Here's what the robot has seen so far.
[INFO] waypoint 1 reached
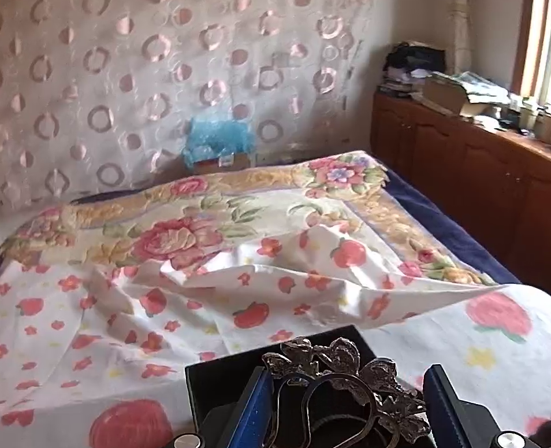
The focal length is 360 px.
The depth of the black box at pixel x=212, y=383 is 0.2 m.
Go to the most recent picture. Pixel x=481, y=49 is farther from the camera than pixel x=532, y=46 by 0.3 m.
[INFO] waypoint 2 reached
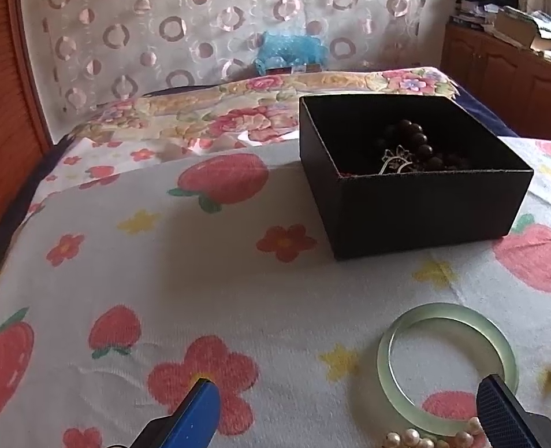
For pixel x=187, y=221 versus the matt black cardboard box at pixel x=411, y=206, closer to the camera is the matt black cardboard box at pixel x=411, y=206.
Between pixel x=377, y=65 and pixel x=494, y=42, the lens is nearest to pixel x=494, y=42.
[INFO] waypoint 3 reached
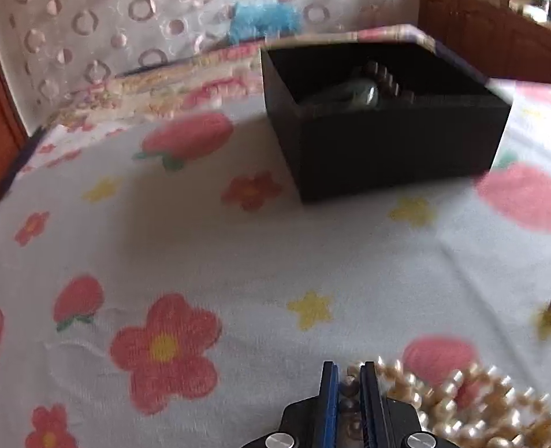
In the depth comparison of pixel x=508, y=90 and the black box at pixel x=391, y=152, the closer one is the black box at pixel x=391, y=152.
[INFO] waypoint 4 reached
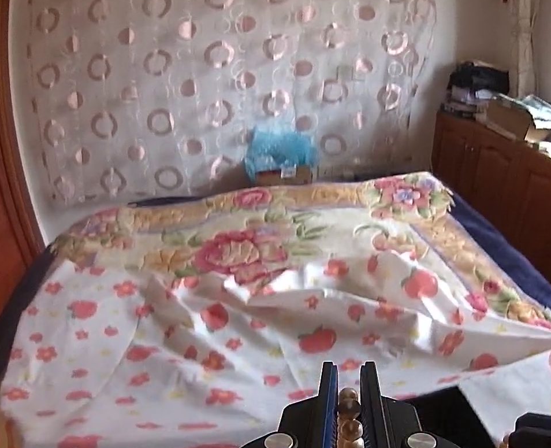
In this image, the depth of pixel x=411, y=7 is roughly 1.7 m.
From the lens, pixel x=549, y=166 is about 1.2 m away.
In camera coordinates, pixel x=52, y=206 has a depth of 1.8 m.
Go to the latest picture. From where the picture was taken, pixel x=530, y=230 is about 1.3 m away.
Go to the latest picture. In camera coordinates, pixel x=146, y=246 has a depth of 1.1 m.
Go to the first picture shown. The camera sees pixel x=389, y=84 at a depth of 2.0 m.
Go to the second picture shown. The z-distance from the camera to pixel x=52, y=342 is 0.2 m.
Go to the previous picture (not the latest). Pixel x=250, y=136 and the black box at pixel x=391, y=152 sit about 0.1 m from each other.
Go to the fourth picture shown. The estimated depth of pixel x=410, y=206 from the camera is 1.2 m.
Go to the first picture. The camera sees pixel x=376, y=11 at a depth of 1.8 m.
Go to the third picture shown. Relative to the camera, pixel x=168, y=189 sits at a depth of 0.2 m.
